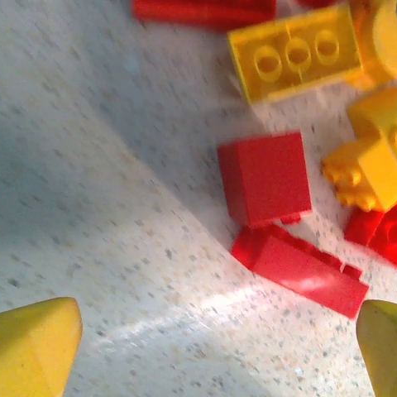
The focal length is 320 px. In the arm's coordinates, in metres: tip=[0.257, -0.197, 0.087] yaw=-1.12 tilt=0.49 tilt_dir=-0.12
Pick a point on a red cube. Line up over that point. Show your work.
Red cube: pixel (265, 178)
Spot straight below the gripper: (177, 254)
Gap right in the image: about 0.034 m
Gap up in the image: about 0.040 m
Image right, in the arm's axes = (cos(yaw), sin(yaw)) = (cos(-1.12), sin(-1.12)) = (0.436, -0.900)
Image up, in the arm's axes = (-sin(yaw), cos(yaw)) = (0.900, 0.436)
Move = gap right * image right + gap up * image up = 0.034 * (0.436, -0.900) + 0.040 * (0.900, 0.436) = (0.051, -0.013) m
Goal = tip + move = (0.257, -0.197) + (0.051, -0.013) = (0.308, -0.210) m
Length of the move = sqrt(0.051^2 + (-0.013)^2) = 0.053 m
Lined up already (within 0.02 m)? 0.053 >= 0.02, so no
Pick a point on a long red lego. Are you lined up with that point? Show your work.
Long red lego: pixel (300, 269)
Spot straight below the gripper: (177, 254)
Gap right in the image: about 0.055 m
Gap up in the image: about -0.003 m
Image right, in the arm's axes = (cos(yaw), sin(yaw)) = (cos(-1.12), sin(-1.12)) = (0.436, -0.900)
Image up, in the arm's axes = (-sin(yaw), cos(yaw)) = (0.900, 0.436)
Move = gap right * image right + gap up * image up = 0.055 * (0.436, -0.900) + (-0.003) * (0.900, 0.436) = (0.021, -0.051) m
Goal = tip + move = (0.257, -0.197) + (0.021, -0.051) = (0.278, -0.248) m
Length of the move = sqrt(0.021^2 + (-0.051)^2) = 0.055 m
Lined up (within 0.02 m)? 0.055 >= 0.02, so no
